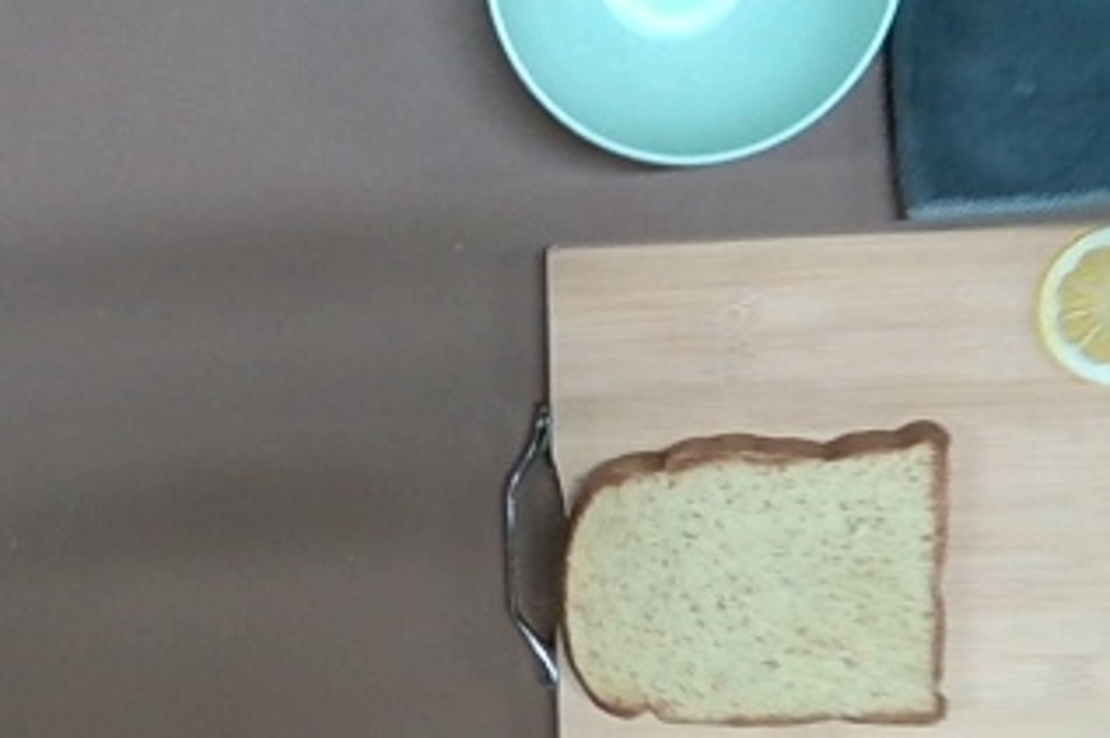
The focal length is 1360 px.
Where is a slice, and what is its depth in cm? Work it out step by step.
Location: (754, 578)
Edges: (565, 573), (940, 573)
Span in pixels = 940 - 565 = 375 px
Actual span ≈ 14.0 cm
Distance = focal length · actual span / span in pixels = 1360 · 14.0 / 375 = 50.8 cm
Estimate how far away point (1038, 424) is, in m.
0.502
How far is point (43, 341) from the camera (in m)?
0.530
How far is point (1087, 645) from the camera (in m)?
0.521
